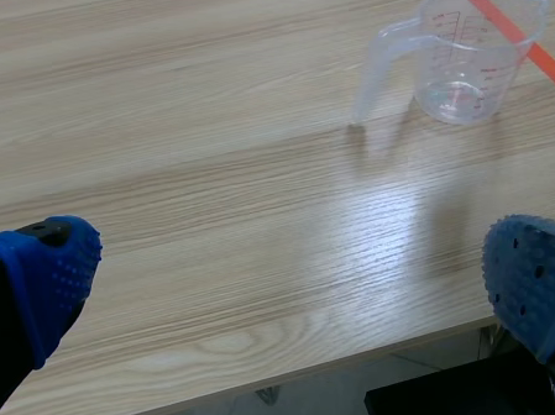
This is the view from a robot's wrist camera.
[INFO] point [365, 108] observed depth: 0.432 metres
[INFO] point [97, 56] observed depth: 0.526 metres
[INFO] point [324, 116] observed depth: 0.448 metres
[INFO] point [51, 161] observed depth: 0.427 metres
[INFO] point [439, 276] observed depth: 0.341 metres
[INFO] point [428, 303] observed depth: 0.329 metres
